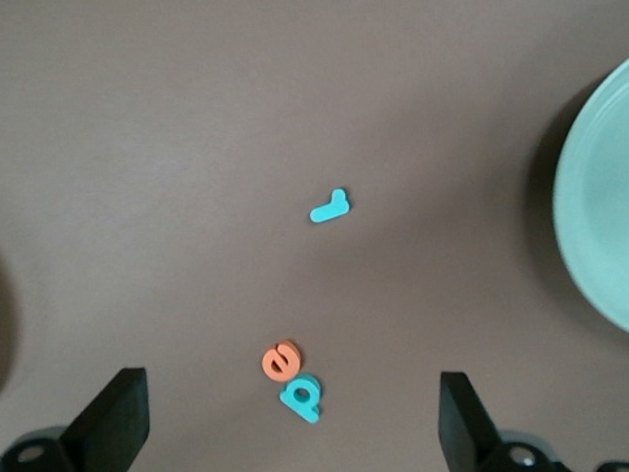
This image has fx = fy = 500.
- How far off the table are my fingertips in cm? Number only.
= 17.2
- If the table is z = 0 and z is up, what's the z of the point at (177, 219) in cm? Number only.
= 0.0
